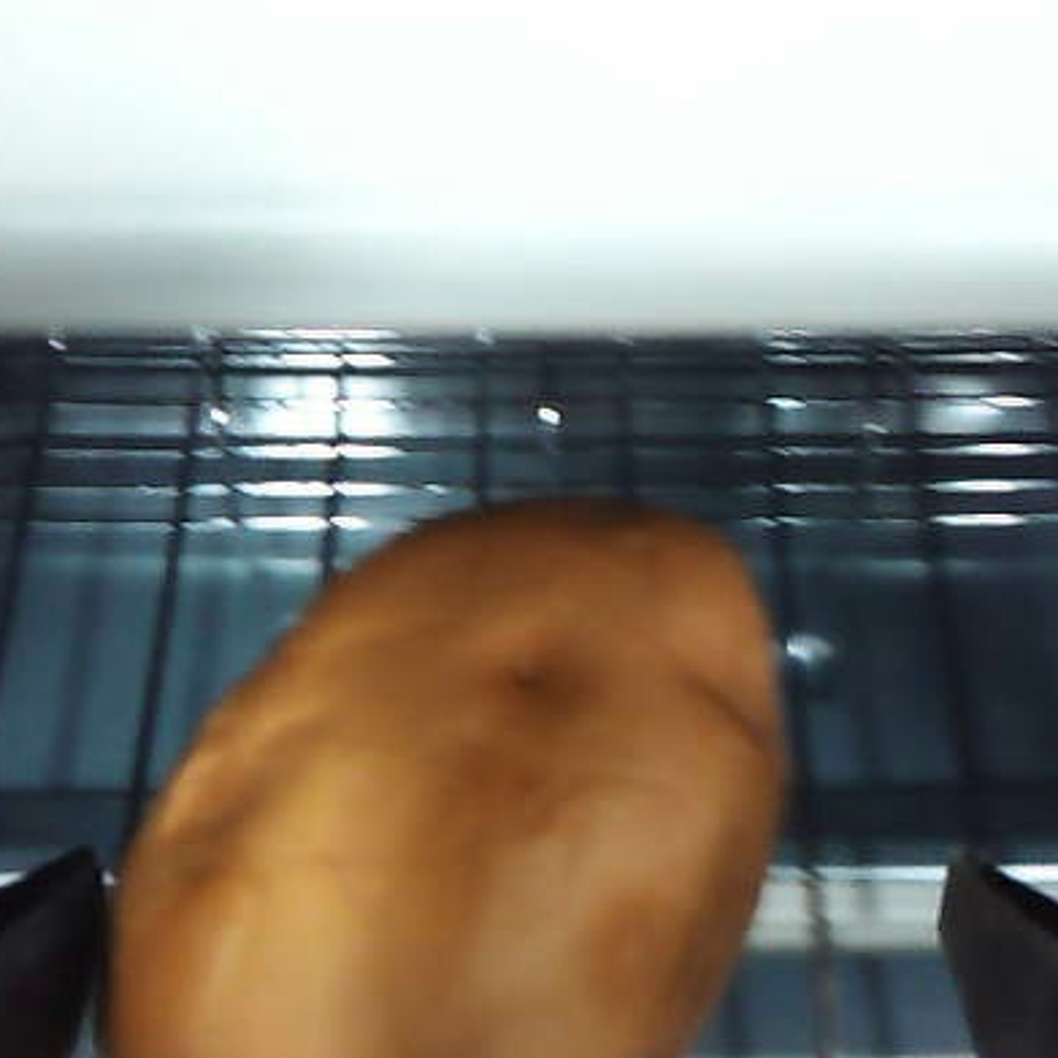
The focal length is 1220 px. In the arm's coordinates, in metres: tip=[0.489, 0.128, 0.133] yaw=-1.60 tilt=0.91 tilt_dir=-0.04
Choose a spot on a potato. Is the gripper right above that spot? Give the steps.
Potato: at (474, 869)
Where the gripper would land: (545, 881)
Offset right in the picture ≈ -0.007 m
Offset up in the picture ≈ -0.011 m
Picture right, in the arm's axes = (cos(yaw), sin(yaw)) = (cos(-1.60), sin(-1.60)) = (-0.029, -1.000)
Picture up, in the arm's axes = (-sin(yaw), cos(yaw)) = (1.000, -0.029)
Move = offset right * picture right + offset up * picture up = -0.007 * (-0.029, -1.000) + (-0.011) * (1.000, -0.029) = (-0.011, 0.007) m
New position = tip + move = (0.489, 0.128) + (-0.011, 0.007) = (0.478, 0.135) m
Distance to move = sqrt((-0.011)^2 + 0.007^2) = 0.013 m
Lined up (within 0.02 m)? 0.013 < 0.02, so yes
